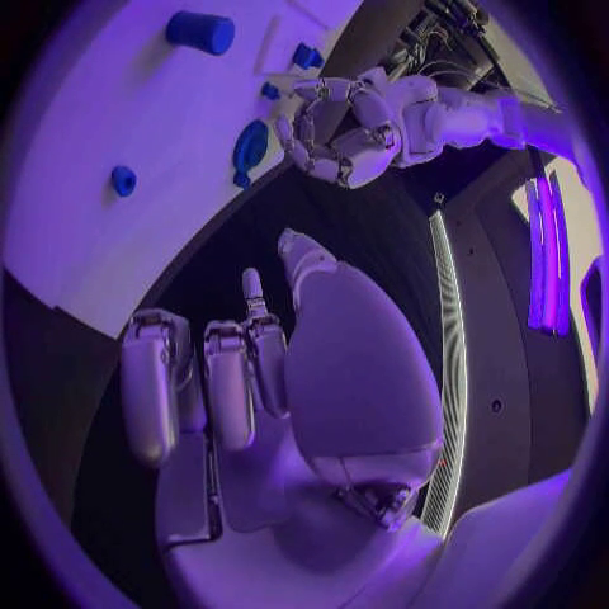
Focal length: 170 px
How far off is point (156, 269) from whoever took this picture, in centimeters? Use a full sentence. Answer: Point (156, 269) has a depth from the camera of 15.8 cm.
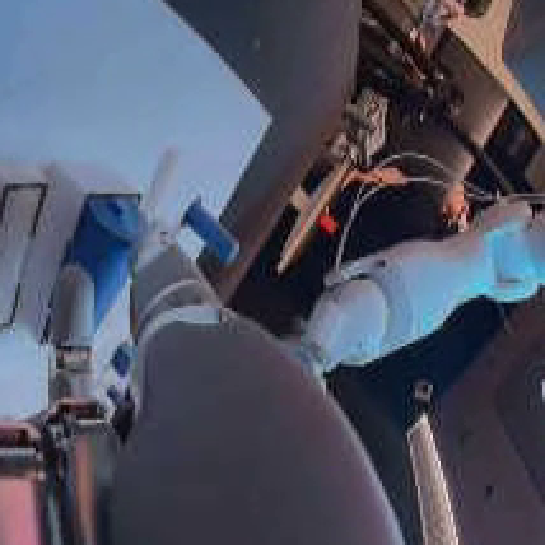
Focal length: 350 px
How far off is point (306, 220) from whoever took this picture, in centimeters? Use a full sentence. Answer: Point (306, 220) has a depth from the camera of 179.9 cm.
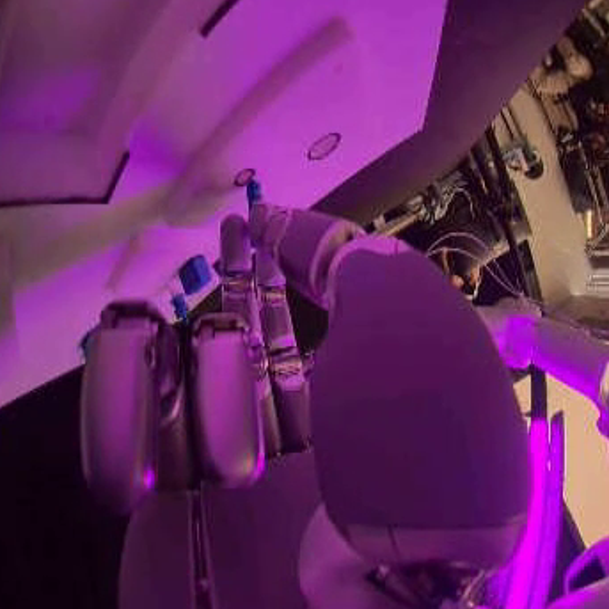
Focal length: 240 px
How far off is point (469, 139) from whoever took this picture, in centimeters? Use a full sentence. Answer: Point (469, 139) has a depth from the camera of 31.1 cm.
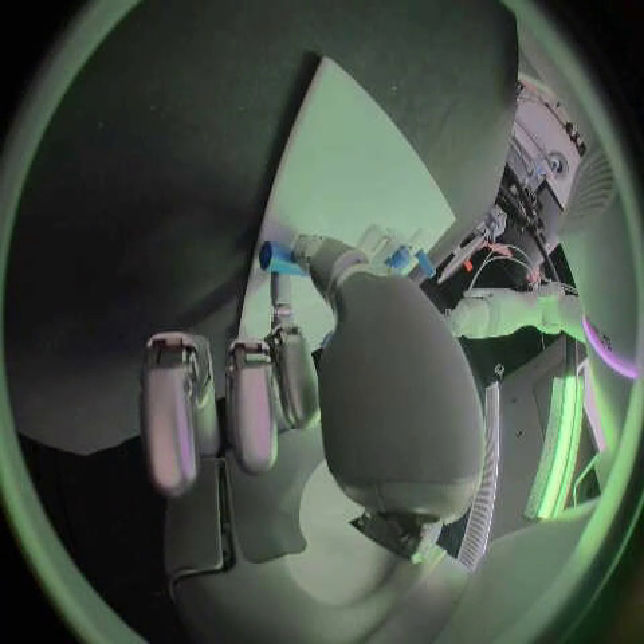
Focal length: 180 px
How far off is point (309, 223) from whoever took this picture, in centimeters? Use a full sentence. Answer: Point (309, 223) has a depth from the camera of 11.9 cm.
